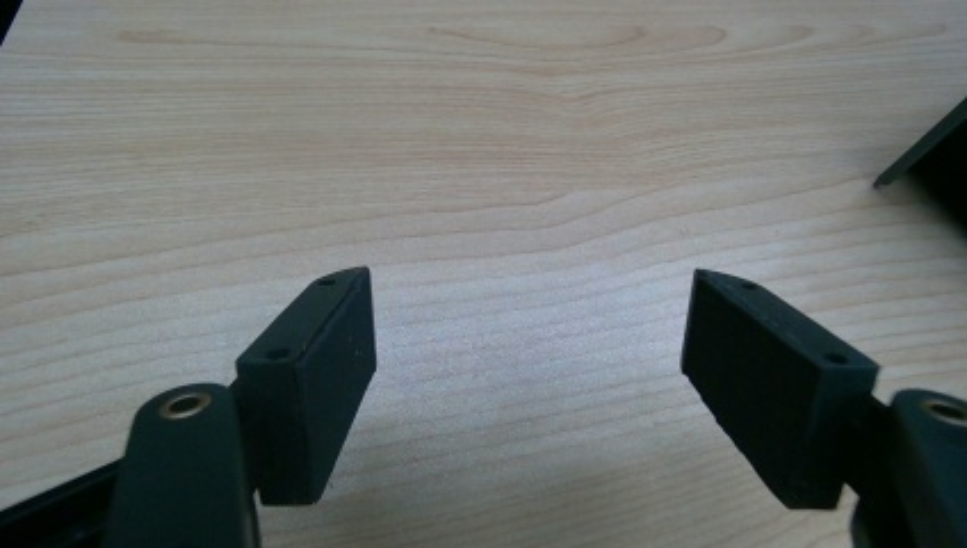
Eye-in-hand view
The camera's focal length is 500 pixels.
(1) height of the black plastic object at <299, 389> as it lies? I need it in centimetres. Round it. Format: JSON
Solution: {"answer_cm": 5}
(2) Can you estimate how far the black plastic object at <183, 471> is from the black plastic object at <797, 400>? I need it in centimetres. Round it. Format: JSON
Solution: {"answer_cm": 9}
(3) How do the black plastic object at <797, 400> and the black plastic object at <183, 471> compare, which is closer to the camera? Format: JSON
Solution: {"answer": "black plastic object at <183, 471>"}
